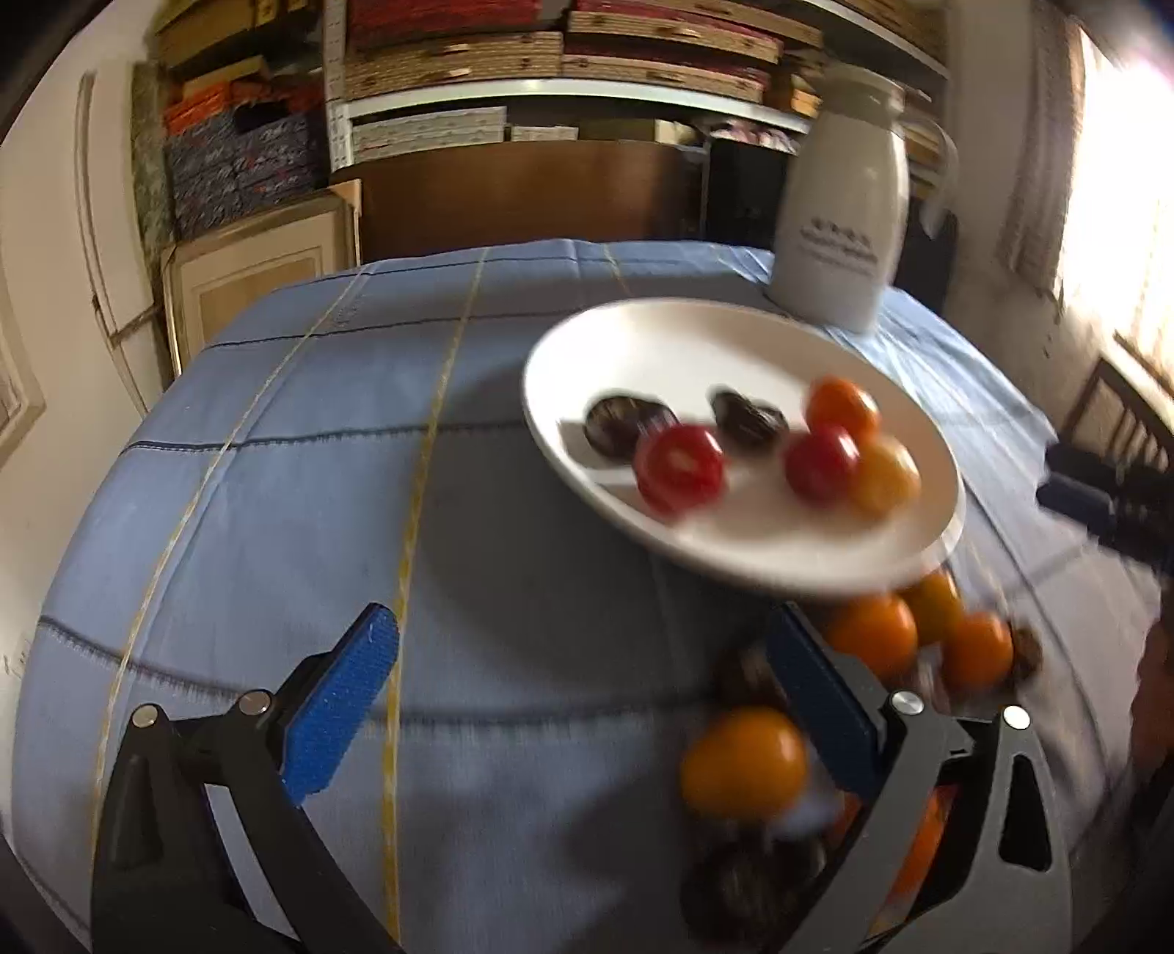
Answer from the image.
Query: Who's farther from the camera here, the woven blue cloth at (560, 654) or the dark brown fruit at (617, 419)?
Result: The dark brown fruit.
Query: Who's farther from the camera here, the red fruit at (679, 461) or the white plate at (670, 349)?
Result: The white plate.
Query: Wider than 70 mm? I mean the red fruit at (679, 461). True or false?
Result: False.
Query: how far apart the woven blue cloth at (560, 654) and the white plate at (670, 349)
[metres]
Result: 0.230 m.
